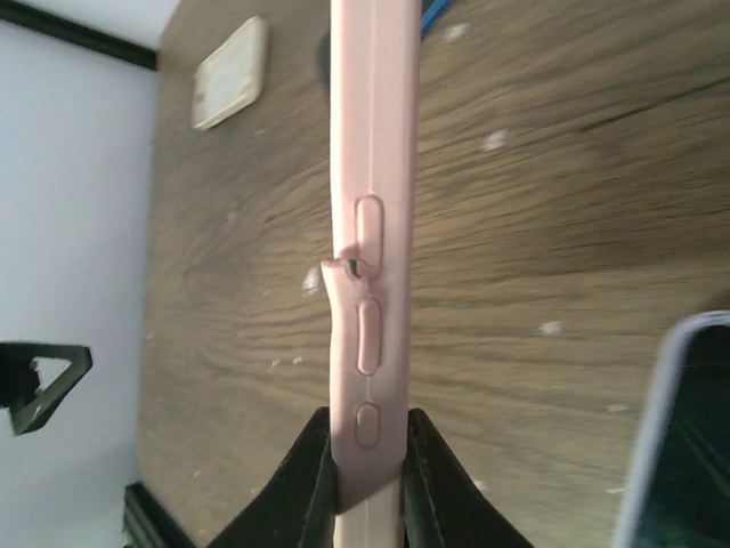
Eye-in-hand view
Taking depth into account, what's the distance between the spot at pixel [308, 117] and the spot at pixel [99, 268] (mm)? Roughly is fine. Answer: 560
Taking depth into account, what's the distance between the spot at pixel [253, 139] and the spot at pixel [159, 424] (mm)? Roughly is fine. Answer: 404
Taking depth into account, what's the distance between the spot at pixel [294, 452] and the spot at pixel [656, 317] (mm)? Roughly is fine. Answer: 129
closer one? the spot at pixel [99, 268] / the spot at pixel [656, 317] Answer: spot at pixel [656, 317]
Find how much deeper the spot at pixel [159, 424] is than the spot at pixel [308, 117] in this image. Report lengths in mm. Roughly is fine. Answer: 253
